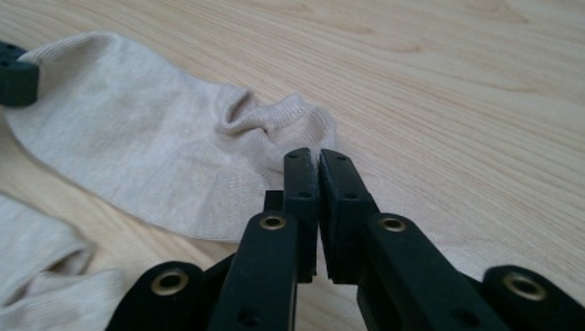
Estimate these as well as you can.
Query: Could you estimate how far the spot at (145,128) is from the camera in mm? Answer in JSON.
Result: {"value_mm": 147}
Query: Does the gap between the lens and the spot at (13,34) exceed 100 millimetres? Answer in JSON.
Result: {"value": true}
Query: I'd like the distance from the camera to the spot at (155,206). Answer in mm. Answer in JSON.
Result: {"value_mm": 123}
